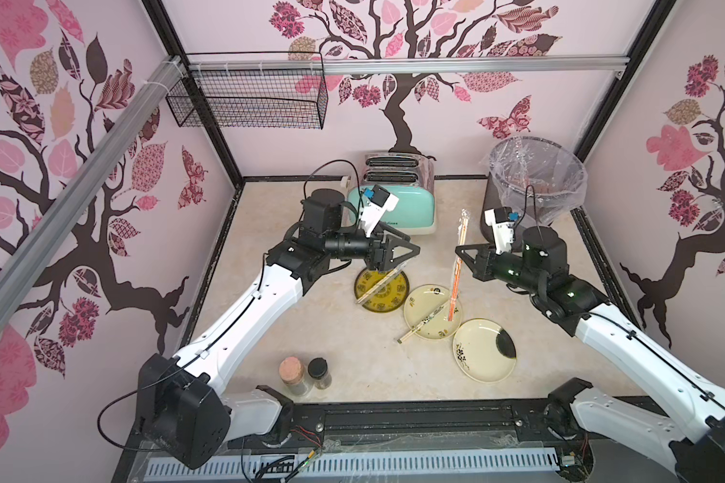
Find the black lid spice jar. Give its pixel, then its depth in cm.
(318, 366), 73.9 cm
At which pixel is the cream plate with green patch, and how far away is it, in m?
(484, 350), 0.859 m
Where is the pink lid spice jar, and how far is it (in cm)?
(292, 370), 72.6 cm
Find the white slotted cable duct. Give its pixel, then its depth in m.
(539, 459), 0.720 m
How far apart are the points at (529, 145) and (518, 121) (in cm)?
19.5
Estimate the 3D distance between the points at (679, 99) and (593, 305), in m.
0.592
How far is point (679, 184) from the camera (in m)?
0.815
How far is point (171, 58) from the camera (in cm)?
87.1
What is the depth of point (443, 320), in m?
0.897
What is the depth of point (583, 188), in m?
0.849
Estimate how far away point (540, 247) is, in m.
0.573
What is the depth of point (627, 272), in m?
1.002
